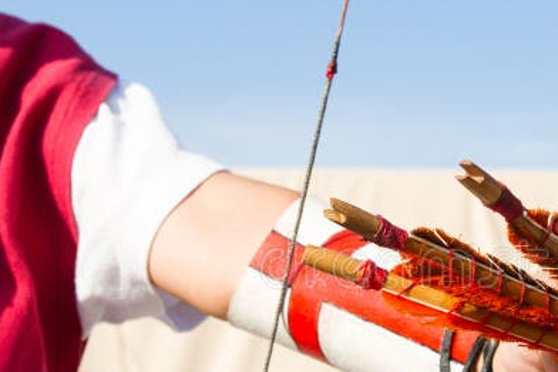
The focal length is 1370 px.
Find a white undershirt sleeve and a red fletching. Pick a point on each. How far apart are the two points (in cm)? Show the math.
White undershirt sleeve: pixel (128, 208), depth ≈ 103.3 cm
Red fletching: pixel (500, 288), depth ≈ 77.3 cm
Offset across the image ≈ 27.9 cm
Depth offset = 103.3 - 77.3 = 26.0 cm
Straight-line distance = sqrt(offset across the image^2 + depth offset^2) = sqrt(27.9^2 + 26.0^2) = 38.1 cm
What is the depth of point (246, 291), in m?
1.030
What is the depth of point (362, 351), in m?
1.023
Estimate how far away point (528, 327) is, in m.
0.787
